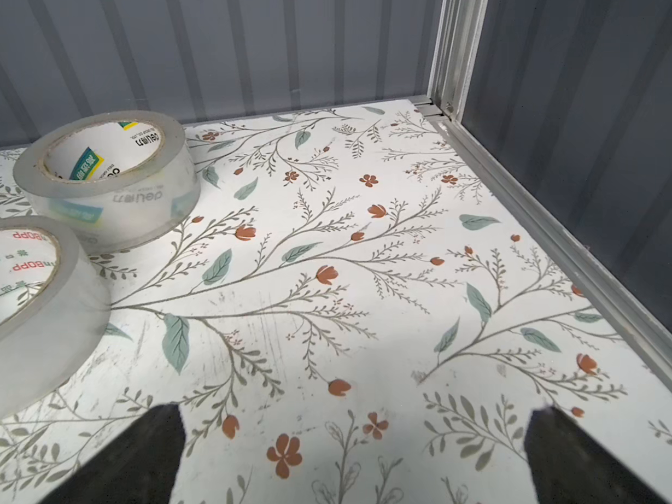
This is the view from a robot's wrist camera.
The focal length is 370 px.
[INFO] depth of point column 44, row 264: 244 millimeters
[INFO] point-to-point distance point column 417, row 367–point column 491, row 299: 73 millimeters
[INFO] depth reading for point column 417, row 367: 217 millimeters
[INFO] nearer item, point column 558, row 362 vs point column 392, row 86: point column 558, row 362
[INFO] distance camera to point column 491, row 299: 247 millimeters
